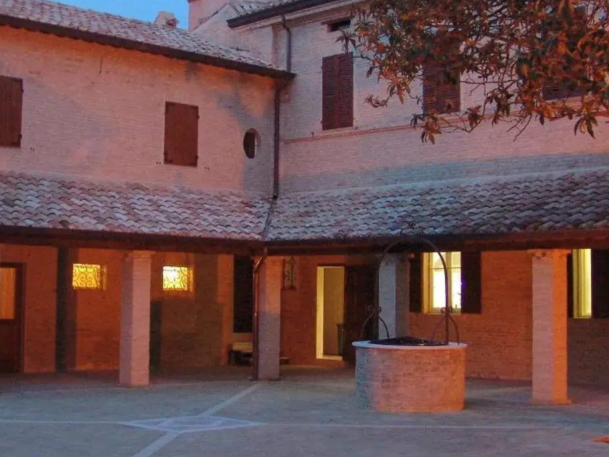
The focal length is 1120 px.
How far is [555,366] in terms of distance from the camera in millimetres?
16450

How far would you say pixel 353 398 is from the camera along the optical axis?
56.3 feet

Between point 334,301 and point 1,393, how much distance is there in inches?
351

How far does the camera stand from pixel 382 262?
61.5ft

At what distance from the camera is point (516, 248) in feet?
55.2

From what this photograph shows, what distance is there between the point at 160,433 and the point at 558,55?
625 centimetres

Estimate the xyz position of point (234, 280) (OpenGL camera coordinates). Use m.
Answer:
(-1.51, -1.10, -23.88)

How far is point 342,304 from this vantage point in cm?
2404

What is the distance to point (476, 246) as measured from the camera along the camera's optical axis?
17.5 m

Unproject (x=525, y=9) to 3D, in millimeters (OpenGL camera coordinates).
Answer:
(2339, 2325, -11832)

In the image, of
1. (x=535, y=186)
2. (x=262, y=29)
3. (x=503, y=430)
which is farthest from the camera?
(x=262, y=29)

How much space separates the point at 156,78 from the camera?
20397 millimetres

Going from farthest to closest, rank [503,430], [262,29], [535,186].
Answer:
[262,29], [535,186], [503,430]

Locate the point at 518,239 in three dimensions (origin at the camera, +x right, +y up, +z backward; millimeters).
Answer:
(3134, -150, -16591)

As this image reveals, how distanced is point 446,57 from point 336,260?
425 inches

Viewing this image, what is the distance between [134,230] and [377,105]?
5164mm

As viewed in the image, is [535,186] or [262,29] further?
[262,29]

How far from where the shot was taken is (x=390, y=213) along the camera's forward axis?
19011mm

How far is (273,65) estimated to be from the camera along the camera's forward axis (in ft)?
73.2

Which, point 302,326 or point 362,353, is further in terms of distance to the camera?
point 302,326

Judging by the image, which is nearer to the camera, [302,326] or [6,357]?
[6,357]

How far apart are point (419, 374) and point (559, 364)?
2398mm

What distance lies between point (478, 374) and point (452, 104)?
4945 mm
